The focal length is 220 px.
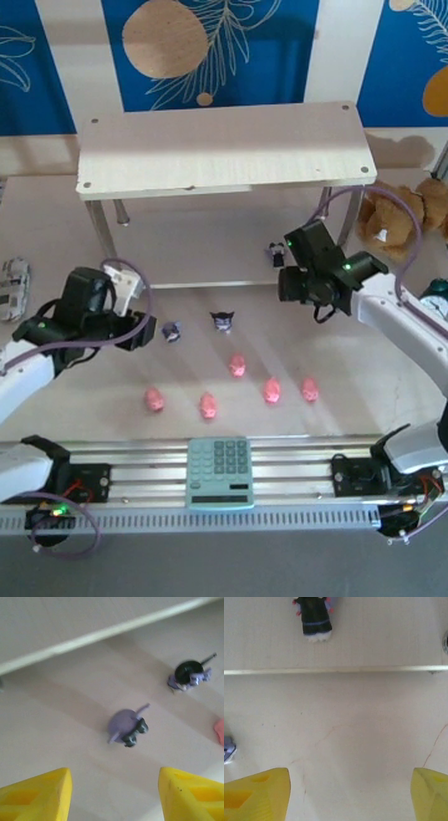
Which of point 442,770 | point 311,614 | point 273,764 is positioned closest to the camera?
point 311,614

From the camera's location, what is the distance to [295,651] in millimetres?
188

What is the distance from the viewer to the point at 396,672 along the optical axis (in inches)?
9.50

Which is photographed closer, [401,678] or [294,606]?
[294,606]

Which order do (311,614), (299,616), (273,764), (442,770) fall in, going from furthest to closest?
(273,764) → (442,770) → (299,616) → (311,614)

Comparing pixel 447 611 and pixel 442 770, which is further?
pixel 442 770

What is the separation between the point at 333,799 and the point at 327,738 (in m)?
0.066

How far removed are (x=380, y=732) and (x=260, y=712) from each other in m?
0.140

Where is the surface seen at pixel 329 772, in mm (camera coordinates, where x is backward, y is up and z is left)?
(-244, -70, 6)

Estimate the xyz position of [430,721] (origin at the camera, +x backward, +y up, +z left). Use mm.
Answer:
(-234, -14, -104)

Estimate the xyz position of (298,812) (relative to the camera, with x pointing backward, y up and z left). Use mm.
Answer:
(-246, -115, 41)

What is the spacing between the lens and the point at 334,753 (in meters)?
0.245

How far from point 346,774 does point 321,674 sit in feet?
0.383

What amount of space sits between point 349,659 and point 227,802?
0.137m

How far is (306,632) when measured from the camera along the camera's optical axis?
0.174 metres

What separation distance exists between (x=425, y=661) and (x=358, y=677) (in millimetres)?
87

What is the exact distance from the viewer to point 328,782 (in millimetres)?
244

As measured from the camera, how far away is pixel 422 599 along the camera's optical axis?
0.177 m

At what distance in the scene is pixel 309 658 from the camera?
186mm

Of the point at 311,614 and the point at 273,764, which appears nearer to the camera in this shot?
the point at 311,614

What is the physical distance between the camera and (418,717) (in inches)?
9.28

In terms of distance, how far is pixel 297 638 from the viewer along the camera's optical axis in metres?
0.188

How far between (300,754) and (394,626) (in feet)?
0.544
